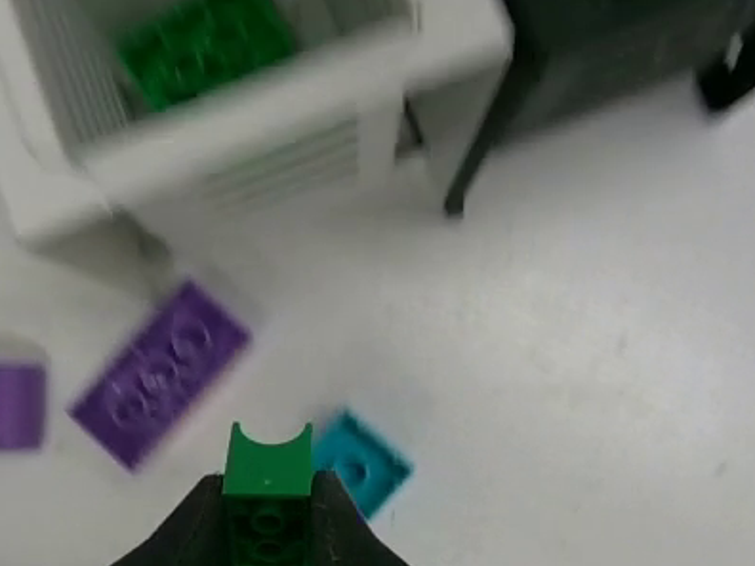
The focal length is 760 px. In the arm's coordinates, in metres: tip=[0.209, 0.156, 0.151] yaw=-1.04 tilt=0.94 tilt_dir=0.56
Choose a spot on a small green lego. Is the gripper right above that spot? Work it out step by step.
Small green lego: at (265, 452)
Where the gripper would land: (273, 489)
Gap right in the picture: about 0.000 m
Gap up in the picture: about 0.007 m
Picture right, in the arm's axes = (cos(yaw), sin(yaw)) = (cos(-1.04), sin(-1.04)) = (0.506, -0.862)
Picture up, in the arm's axes = (-sin(yaw), cos(yaw)) = (0.862, 0.506)
Move = gap right * picture right + gap up * picture up = 0.000 * (0.506, -0.862) + 0.007 * (0.862, 0.506) = (0.006, 0.004) m
Goal = tip + move = (0.209, 0.156) + (0.006, 0.004) = (0.215, 0.160) m
Distance to move = sqrt(0.006^2 + 0.004^2) = 0.007 m
Lined up (within 0.02 m)? 0.007 < 0.02, so yes
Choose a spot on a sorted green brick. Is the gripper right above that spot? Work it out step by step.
Sorted green brick: at (206, 42)
Where the gripper would land: (273, 489)
Gap right in the picture: about -0.026 m
Gap up in the picture: about 0.135 m
Picture right, in the arm's axes = (cos(yaw), sin(yaw)) = (cos(-1.04), sin(-1.04)) = (0.506, -0.862)
Picture up, in the arm's axes = (-sin(yaw), cos(yaw)) = (0.862, 0.506)
Move = gap right * picture right + gap up * picture up = -0.026 * (0.506, -0.862) + 0.135 * (0.862, 0.506) = (0.103, 0.091) m
Goal = tip + move = (0.209, 0.156) + (0.103, 0.091) = (0.312, 0.247) m
Distance to move = sqrt(0.103^2 + 0.091^2) = 0.137 m
Lined up (within 0.02 m)? 0.137 >= 0.02, so no
